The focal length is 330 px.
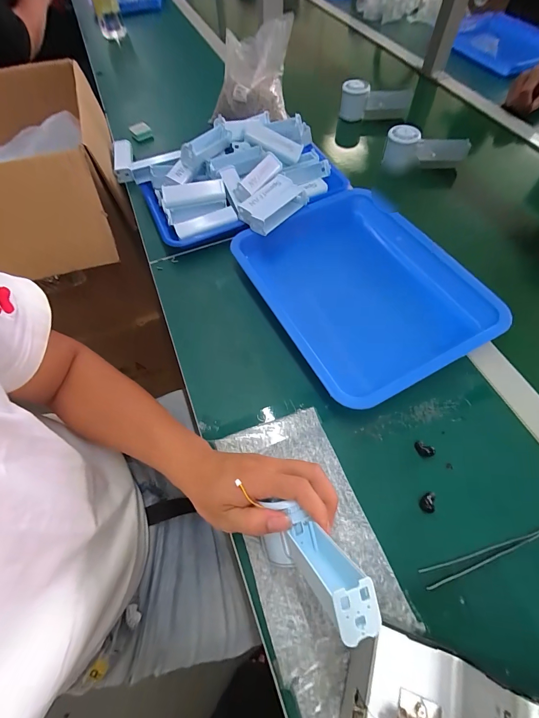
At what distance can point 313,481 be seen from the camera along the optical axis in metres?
0.282

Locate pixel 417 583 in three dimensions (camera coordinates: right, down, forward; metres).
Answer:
(0.136, 0.207, 0.301)

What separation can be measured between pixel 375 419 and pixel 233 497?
0.190 metres

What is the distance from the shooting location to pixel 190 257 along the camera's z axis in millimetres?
535

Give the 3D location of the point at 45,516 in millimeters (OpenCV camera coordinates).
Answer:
(-182, 129, 265)

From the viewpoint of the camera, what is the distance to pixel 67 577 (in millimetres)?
275

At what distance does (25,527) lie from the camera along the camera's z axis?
0.809ft

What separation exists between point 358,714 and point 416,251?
20.05 inches

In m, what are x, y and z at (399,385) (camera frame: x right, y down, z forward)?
(0.148, 0.030, 0.369)

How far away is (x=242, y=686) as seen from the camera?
0.754 m

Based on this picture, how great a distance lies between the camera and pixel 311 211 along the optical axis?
1.761ft

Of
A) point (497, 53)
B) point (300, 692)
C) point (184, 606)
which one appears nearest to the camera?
point (300, 692)

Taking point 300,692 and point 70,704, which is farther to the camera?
point 70,704

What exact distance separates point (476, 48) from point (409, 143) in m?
1.129

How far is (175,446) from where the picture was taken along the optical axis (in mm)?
322

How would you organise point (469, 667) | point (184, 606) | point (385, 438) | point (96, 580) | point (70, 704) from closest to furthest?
point (469, 667) → point (96, 580) → point (385, 438) → point (184, 606) → point (70, 704)

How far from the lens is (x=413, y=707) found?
0.207 metres

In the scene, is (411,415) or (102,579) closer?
(102,579)

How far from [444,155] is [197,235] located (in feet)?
1.640

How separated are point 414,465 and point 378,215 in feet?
1.225

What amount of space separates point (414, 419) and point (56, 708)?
111.8 centimetres

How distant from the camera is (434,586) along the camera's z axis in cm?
29.8

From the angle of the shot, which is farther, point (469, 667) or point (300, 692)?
point (300, 692)
